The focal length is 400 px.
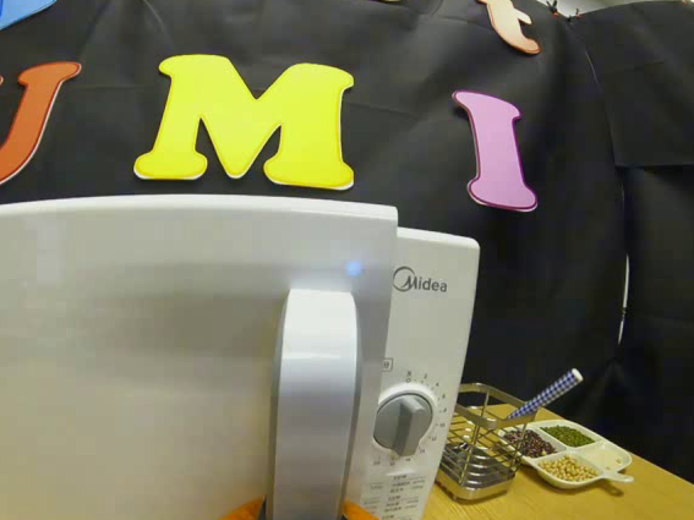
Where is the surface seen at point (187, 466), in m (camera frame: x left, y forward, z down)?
(0.053, 0.105, 0.076)

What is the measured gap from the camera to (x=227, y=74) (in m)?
0.557

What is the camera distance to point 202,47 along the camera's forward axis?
1.807 feet

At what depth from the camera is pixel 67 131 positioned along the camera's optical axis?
1.514 feet

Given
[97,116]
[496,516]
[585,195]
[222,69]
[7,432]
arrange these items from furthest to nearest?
[585,195]
[222,69]
[97,116]
[496,516]
[7,432]

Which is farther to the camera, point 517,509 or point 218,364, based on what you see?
point 517,509

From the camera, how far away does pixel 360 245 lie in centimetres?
11.3

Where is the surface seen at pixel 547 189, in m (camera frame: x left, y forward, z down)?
(-0.407, 0.717, -0.182)

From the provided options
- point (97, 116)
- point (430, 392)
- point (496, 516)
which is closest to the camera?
point (430, 392)

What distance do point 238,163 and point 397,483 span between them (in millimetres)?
505

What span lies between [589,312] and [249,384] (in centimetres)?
83.6

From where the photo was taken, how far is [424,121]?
25.42 inches

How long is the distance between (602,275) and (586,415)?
361 mm

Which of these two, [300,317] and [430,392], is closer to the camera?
[300,317]

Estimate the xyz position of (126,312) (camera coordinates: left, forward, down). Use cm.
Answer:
(6.5, 10.2, 1.5)

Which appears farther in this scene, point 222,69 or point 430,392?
point 222,69

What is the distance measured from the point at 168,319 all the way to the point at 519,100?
0.866 metres

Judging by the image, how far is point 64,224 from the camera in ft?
0.321

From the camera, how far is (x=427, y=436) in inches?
7.57

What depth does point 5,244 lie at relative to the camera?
9.3 centimetres

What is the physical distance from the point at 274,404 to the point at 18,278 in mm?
97

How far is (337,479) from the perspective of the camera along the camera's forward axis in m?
0.086

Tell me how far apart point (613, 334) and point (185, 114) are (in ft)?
3.254
